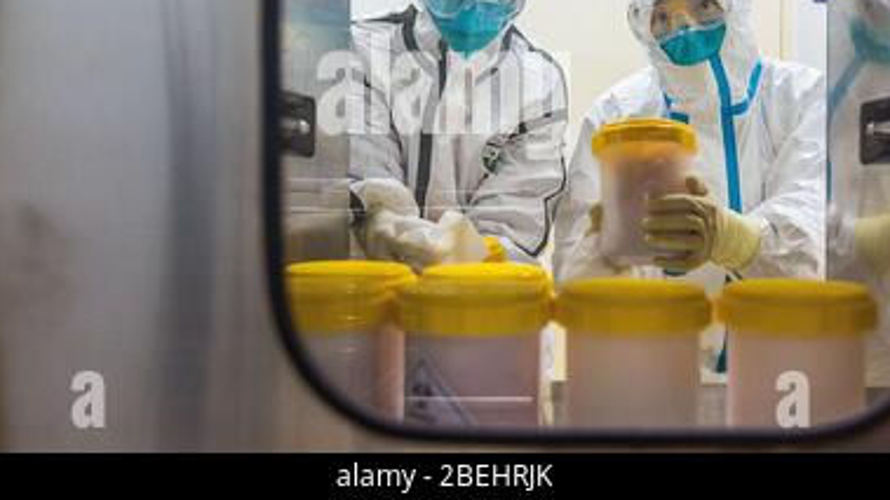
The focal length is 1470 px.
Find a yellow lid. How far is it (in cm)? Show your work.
Location: (797, 308)
Opposite edges: (717, 306), (874, 311)
Apparent size = sqrt((874 - 717)^2 + (311 - 306)^2) = 157 px
Actual size: about 14.7 cm
Depth = focal length * actual size / apparent size = 1470 * 14.7 / 157 = 137.6 cm
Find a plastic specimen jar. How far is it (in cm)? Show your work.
Location: (794, 350)
Opposite edges: (736, 426), (846, 282)
Apparent size = sqrt((846 - 736)^2 + (426 - 282)^2) = 181 px
Actual size: about 16.7 cm
Depth = focal length * actual size / apparent size = 1470 * 16.7 / 181 = 135.6 cm
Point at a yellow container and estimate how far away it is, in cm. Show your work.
Location: (475, 343)
Opposite edges: (461, 423), (489, 264)
Apparent size = sqrt((489 - 461)^2 + (423 - 264)^2) = 161 px
Actual size: about 15.1 cm
Depth = focal length * actual size / apparent size = 1470 * 15.1 / 161 = 137.9 cm
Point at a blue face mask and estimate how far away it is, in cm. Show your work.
Location: (468, 17)
Opposite edges: (426, 8), (506, 24)
Apparent size = sqrt((506 - 426)^2 + (24 - 8)^2) = 82 px
Actual size: about 12.1 cm
Depth = focal length * actual size / apparent size = 1470 * 12.1 / 82 = 216.9 cm
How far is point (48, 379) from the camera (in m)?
1.289
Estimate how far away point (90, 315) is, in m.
1.287
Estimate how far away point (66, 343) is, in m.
1.288
